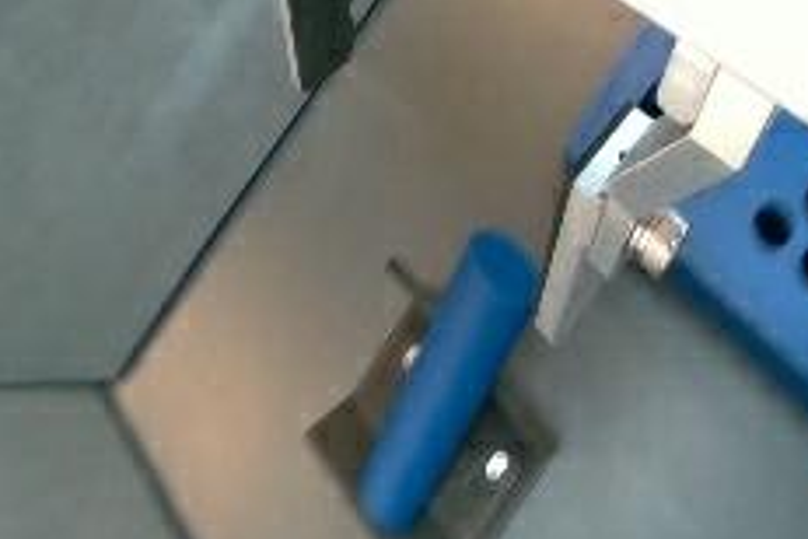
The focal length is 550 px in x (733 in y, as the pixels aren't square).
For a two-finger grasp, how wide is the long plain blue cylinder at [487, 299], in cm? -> 3.7 centimeters
